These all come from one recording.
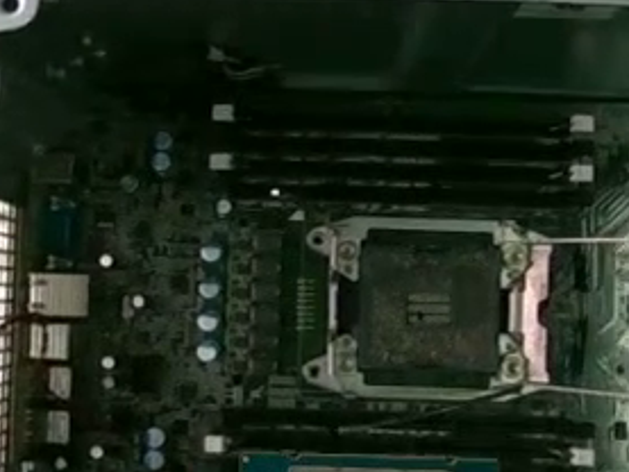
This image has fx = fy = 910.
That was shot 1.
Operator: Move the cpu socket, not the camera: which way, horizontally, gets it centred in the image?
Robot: Left
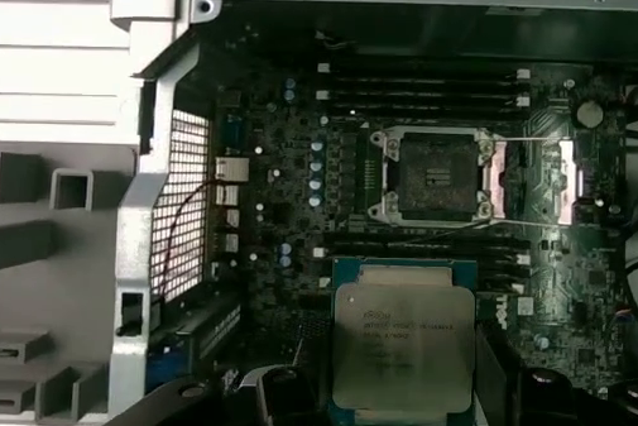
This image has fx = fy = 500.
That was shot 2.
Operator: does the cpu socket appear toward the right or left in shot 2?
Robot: Right
